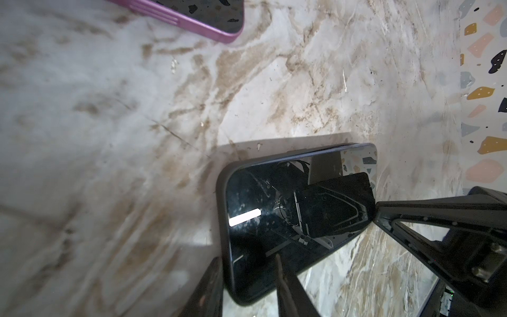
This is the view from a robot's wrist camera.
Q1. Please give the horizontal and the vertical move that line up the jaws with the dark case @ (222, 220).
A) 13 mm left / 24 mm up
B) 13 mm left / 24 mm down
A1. A

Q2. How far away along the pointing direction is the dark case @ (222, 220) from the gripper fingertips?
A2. 9 mm.

